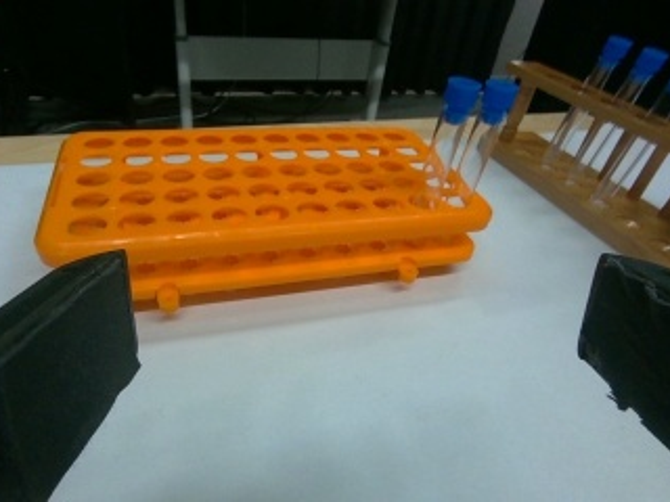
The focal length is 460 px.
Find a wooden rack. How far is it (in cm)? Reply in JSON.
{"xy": [639, 226], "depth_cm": 34.3}
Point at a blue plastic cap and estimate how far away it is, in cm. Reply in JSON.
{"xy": [463, 88], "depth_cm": 22.2}
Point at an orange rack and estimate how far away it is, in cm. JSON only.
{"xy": [235, 208], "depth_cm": 24.1}
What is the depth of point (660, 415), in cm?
7.1
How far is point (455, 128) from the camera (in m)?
0.235
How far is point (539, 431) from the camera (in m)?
0.209
